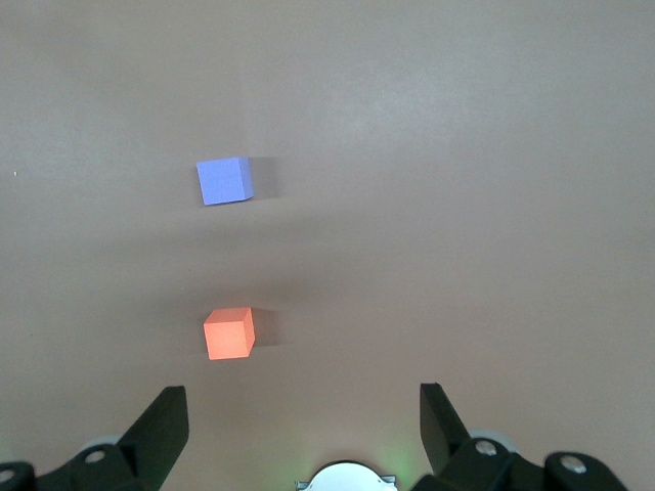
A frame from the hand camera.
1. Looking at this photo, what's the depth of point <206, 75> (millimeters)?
It's roughly 581 mm from the lens.
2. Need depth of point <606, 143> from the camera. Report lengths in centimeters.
Roughly 59.0 cm.
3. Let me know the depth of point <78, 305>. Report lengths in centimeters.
It's 66.8 cm away.
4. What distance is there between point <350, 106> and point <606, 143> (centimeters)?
About 38.9 cm, straight-line.
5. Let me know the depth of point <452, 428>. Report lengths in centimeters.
Depth: 11.5 cm.
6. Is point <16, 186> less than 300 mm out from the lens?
No
